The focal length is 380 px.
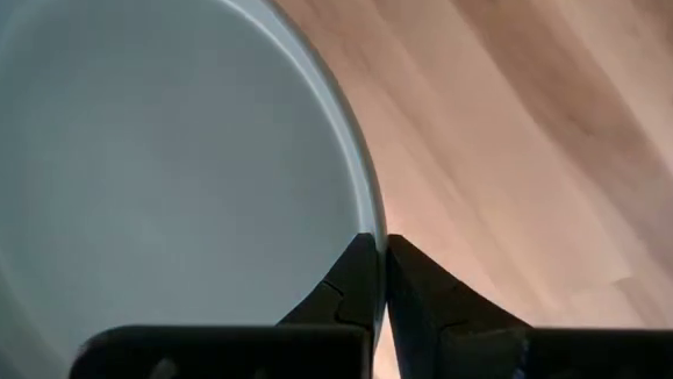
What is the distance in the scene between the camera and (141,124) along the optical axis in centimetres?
13.7

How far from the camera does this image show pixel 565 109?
21.5 centimetres

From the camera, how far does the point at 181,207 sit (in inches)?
5.46

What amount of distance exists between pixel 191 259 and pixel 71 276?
6.0 centimetres

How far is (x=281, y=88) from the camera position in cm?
11.4

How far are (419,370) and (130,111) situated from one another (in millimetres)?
127

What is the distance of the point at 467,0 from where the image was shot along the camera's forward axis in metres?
0.23

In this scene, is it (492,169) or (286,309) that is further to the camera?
(492,169)

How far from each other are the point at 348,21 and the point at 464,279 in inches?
8.71

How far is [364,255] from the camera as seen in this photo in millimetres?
89

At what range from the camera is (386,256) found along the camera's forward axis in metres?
0.09

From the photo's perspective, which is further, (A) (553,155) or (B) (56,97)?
(A) (553,155)

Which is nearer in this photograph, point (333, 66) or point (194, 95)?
point (194, 95)

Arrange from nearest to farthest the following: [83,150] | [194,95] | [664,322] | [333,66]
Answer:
1. [194,95]
2. [83,150]
3. [664,322]
4. [333,66]

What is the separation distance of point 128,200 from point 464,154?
20.8 centimetres

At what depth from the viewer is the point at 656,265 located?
0.21m

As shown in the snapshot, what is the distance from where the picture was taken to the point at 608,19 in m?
0.19

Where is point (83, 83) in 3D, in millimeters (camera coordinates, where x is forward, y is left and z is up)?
(138, 92, 39)

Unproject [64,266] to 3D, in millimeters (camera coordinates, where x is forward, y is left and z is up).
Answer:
(160, 113, -32)

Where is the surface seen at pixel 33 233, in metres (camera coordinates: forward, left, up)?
(0.160, 0.127, -0.018)

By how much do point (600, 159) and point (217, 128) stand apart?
0.21m

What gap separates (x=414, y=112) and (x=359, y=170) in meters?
0.18

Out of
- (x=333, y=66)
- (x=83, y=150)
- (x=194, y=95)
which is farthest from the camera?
(x=333, y=66)
